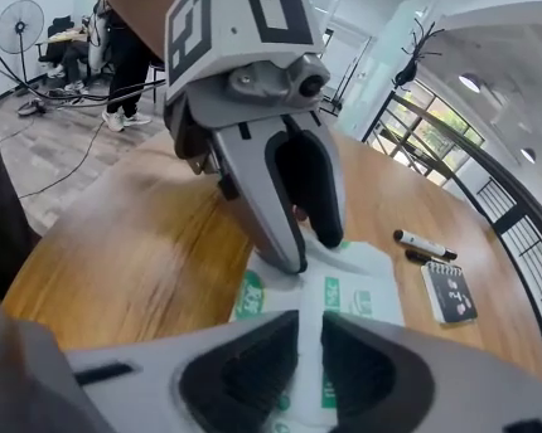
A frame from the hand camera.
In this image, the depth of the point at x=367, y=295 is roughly 4.5 inches.
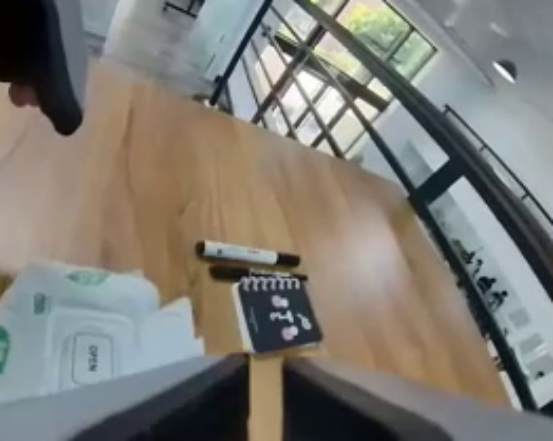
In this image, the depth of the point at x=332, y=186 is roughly 25.5 inches.
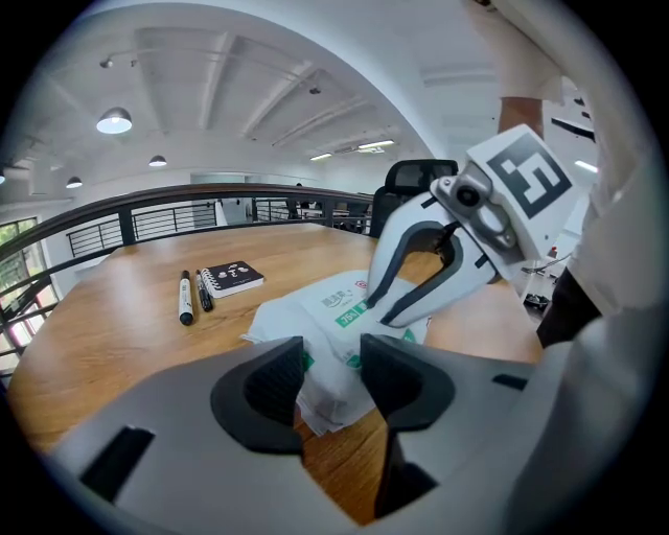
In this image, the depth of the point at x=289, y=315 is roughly 4.9 inches.
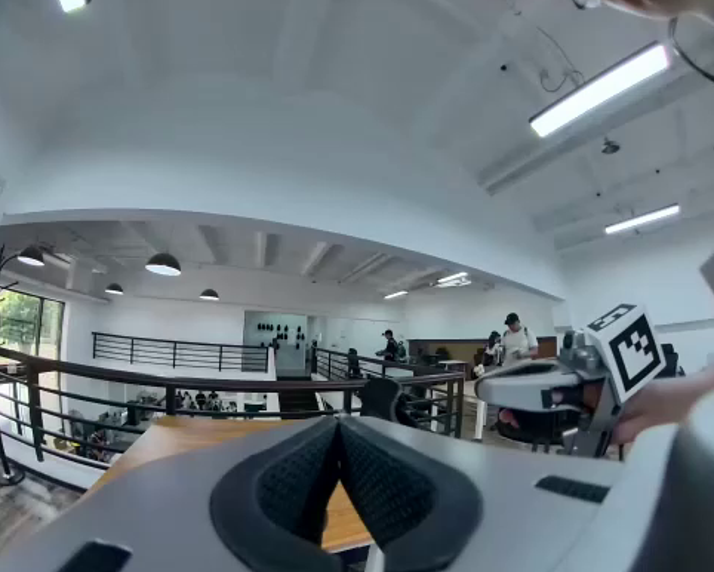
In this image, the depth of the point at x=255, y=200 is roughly 61.6 inches.
